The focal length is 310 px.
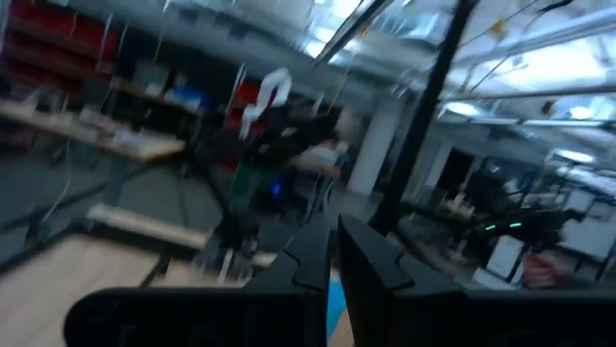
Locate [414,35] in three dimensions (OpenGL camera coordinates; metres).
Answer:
(1.186, 1.613, -3.537)

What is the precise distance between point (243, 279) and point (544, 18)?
3.54 meters

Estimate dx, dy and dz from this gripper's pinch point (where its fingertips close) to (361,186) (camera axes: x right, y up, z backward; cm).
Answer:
(77.6, -13.3, -470.8)

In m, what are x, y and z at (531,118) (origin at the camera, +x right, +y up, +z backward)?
(3.143, 0.830, -4.379)

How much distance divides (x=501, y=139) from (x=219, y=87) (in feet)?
13.47

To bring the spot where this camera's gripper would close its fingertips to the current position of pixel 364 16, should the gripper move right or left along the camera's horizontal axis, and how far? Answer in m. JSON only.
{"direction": "right", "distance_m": 0.490}

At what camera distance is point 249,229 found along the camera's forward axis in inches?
30.69

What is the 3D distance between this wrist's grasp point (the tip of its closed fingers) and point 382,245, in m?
0.03

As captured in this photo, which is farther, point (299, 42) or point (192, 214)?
point (299, 42)

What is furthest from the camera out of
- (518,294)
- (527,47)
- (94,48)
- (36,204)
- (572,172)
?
(572,172)

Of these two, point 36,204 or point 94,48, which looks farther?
point 94,48

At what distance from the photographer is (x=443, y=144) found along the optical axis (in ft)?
15.12

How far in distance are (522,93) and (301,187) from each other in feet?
10.55

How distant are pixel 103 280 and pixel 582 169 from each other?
574.7cm

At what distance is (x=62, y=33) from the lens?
3781 mm

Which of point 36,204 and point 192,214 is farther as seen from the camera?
point 192,214

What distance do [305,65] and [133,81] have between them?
2.31 metres

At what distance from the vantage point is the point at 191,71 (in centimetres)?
417.7

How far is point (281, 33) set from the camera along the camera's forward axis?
164.50 inches

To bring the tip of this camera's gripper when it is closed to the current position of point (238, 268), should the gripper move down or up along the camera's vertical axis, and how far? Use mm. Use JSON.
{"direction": "down", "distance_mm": 216}

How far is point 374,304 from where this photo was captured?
0.07m

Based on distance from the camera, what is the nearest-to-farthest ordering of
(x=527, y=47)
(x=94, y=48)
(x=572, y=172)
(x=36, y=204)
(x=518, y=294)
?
1. (x=518, y=294)
2. (x=36, y=204)
3. (x=527, y=47)
4. (x=94, y=48)
5. (x=572, y=172)

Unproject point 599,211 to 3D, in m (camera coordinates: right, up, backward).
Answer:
(3.594, -0.434, -3.836)

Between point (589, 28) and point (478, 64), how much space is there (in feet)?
3.88

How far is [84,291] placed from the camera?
0.56 metres

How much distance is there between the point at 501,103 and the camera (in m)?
4.44

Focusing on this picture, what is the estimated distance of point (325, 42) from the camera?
4.10 m
